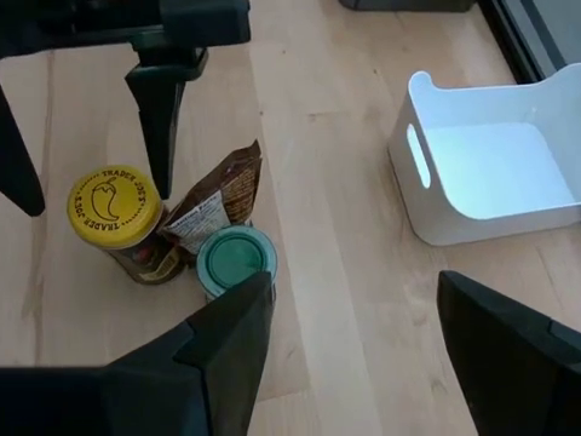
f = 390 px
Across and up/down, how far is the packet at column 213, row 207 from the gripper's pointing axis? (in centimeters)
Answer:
left by 7.3, down by 2.1
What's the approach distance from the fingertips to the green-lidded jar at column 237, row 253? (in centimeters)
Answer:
10.2
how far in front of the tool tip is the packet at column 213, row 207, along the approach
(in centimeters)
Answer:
12.8
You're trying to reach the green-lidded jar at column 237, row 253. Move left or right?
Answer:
left
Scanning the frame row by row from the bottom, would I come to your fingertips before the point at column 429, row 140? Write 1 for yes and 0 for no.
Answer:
1
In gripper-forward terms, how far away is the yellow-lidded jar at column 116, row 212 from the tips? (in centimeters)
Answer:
10.8
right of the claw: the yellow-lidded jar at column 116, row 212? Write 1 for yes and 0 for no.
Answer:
0
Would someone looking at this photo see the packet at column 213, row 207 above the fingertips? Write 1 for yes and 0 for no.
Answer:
1
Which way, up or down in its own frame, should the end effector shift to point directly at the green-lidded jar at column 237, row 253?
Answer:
down
